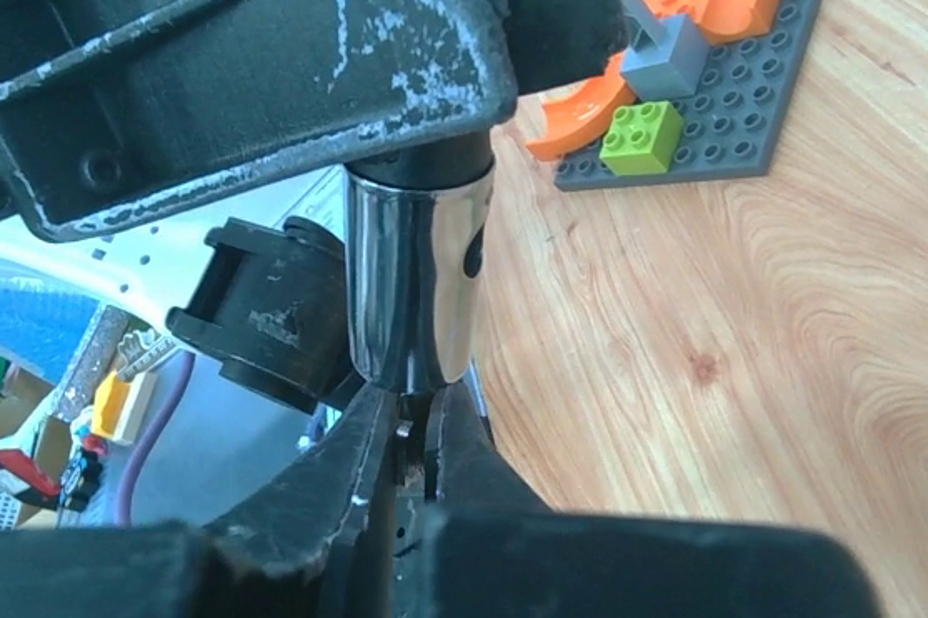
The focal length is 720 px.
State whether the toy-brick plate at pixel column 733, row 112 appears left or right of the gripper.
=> Right.
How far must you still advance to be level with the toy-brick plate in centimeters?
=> Roughly 22.2 centimetres.
